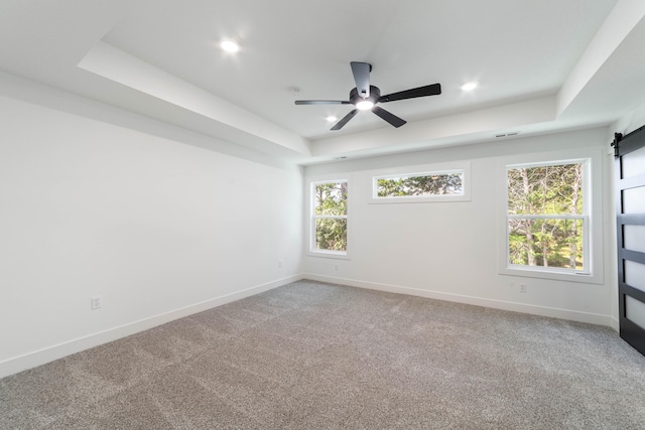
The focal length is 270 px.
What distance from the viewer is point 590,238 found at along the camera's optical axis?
3.45m

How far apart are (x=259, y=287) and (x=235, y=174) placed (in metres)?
1.93

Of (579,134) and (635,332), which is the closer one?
(635,332)

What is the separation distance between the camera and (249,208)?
4520 mm

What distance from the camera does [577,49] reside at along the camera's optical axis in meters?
2.22

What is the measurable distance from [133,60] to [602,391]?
15.3ft

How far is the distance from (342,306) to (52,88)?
3983 millimetres

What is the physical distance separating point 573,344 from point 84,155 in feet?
17.3

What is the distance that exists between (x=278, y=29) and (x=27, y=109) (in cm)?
228

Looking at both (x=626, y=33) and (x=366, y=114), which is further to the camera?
(x=366, y=114)

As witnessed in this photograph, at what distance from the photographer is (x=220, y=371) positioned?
7.45ft

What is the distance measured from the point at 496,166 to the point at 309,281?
375 centimetres

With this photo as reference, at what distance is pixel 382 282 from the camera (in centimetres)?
482

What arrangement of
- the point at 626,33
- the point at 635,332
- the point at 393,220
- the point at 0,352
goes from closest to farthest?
the point at 626,33 < the point at 0,352 < the point at 635,332 < the point at 393,220

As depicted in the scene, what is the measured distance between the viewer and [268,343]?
109 inches

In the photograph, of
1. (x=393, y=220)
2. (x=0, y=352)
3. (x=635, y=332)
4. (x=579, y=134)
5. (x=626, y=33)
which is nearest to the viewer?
(x=626, y=33)

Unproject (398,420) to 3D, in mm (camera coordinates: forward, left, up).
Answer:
(1732, -486, -1312)

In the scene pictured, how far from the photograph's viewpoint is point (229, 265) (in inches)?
163

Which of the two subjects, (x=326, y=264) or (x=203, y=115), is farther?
(x=326, y=264)

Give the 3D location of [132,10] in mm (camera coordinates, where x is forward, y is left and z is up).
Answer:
(1872, 1310, 1411)

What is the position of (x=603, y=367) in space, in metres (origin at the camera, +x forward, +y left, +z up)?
(2.36, -2.44, -1.32)

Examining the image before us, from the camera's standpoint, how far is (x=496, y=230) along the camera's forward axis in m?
3.90

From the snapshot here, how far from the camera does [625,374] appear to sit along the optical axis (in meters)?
2.25
